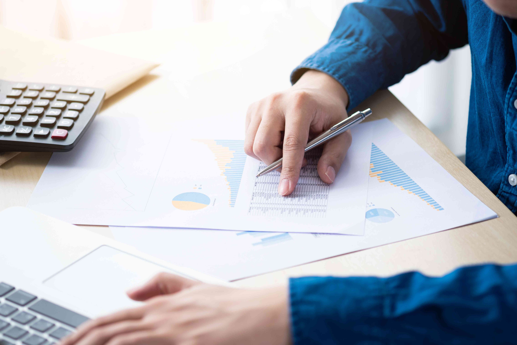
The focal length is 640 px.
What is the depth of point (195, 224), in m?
0.554
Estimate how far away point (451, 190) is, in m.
0.569
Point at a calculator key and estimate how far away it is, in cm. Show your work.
Position in the image: (73, 98)
Opposite edges: (56, 98), (89, 98)
Size in pixels = 89 - 56 = 33 px
Real size ~ 3.6 cm
Distance from the camera = focal length * real size / size in pixels = 640 * 3.6 / 33 = 69.8 cm
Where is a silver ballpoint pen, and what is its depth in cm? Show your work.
Position in the image: (324, 136)
Opposite edges: (256, 176), (371, 109)
Size in pixels = sqrt((371 - 256)**2 + (176 - 109)**2) = 133 px
Real size ~ 12.7 cm
Distance from the camera = focal length * real size / size in pixels = 640 * 12.7 / 133 = 61.1 cm
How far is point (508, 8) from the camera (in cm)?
49.3
